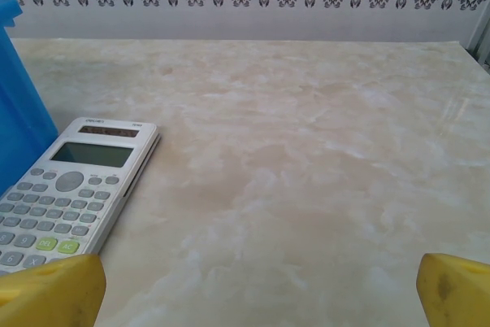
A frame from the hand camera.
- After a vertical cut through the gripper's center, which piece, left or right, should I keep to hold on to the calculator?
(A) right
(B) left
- B
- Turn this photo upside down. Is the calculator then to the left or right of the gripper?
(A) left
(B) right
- B
